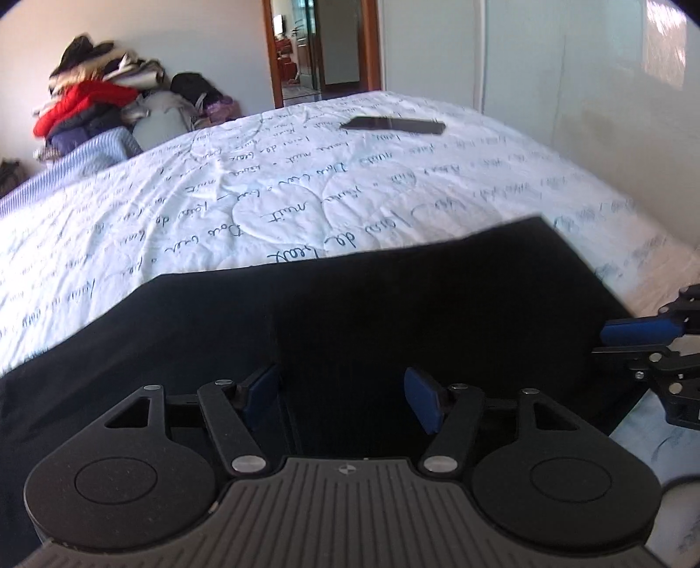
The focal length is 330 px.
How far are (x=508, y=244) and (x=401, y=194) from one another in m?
0.115

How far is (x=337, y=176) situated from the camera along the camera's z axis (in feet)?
1.101

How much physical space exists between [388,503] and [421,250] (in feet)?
0.652

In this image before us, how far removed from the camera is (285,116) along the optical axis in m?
0.565

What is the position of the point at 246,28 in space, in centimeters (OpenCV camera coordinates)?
(-72.4, -193.5, 171.8)

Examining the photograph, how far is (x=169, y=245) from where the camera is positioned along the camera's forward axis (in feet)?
0.892

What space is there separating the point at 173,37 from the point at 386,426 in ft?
8.674

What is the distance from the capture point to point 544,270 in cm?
20.3

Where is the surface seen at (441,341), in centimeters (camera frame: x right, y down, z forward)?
(5.3, 2.7, 17.4)

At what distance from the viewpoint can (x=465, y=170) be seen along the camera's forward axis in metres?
0.326

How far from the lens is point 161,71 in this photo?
1.587 meters

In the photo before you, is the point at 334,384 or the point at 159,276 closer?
the point at 334,384

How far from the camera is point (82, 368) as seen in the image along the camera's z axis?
6.86 inches

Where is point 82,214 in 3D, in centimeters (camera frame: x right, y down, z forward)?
(-40.3, -11.9, 36.8)

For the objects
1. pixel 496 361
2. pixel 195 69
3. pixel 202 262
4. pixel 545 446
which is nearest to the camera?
pixel 545 446

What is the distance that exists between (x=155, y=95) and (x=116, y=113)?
34.6 centimetres

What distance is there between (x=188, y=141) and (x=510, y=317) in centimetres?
61.8

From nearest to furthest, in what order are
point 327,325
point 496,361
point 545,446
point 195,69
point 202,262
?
point 545,446, point 496,361, point 327,325, point 202,262, point 195,69

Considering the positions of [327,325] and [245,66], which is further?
[245,66]

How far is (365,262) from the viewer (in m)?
0.225

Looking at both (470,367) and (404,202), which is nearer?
(470,367)

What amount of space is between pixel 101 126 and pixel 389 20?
158.6cm

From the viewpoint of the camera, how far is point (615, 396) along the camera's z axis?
0.126m
